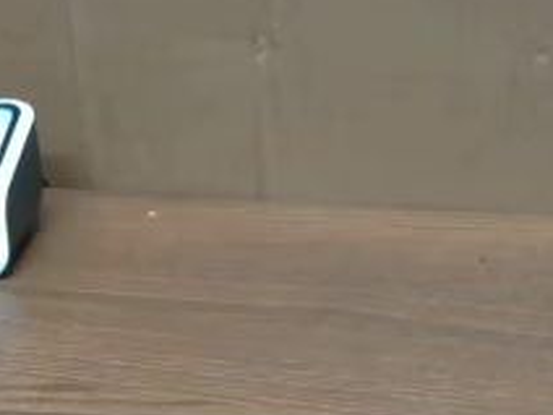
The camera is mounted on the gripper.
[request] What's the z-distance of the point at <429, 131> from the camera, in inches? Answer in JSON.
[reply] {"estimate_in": 24.1}
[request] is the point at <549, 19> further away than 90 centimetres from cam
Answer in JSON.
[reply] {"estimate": false}
